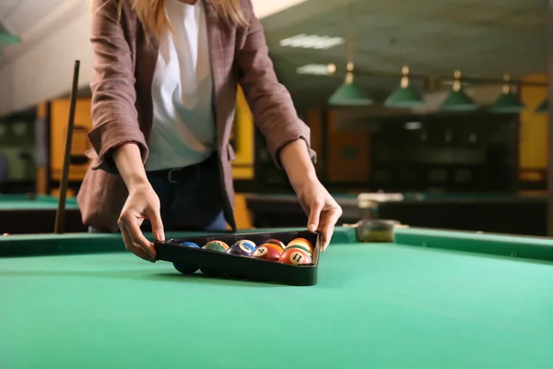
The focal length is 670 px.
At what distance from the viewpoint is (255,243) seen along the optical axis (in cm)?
154

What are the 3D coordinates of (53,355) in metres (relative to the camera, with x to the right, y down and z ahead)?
(-0.24, 0.18, 0.71)

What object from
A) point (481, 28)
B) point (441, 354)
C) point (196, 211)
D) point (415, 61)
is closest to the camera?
point (441, 354)

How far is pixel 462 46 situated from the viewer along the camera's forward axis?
802 centimetres

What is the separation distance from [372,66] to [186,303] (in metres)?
8.93

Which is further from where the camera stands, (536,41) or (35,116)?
(35,116)

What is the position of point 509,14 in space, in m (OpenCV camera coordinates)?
(2.19, -1.60, 6.27)

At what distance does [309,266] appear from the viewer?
1.18 meters

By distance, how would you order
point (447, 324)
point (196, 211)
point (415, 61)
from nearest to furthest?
point (447, 324), point (196, 211), point (415, 61)

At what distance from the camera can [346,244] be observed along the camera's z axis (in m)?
1.95

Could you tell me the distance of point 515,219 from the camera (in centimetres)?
538

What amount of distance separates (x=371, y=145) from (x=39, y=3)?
954 cm

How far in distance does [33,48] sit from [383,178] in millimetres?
8345

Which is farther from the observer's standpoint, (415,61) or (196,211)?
(415,61)

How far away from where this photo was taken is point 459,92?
639 centimetres

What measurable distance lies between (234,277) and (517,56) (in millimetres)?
8330

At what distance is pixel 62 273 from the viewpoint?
132cm

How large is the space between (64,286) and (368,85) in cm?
1086

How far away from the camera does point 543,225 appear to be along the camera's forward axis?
5566mm

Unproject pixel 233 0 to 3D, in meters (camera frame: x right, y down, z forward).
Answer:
(-0.12, -0.51, 1.84)

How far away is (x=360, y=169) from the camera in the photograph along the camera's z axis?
15.5 meters

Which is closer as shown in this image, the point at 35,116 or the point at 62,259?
the point at 62,259

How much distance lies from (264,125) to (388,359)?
116 centimetres
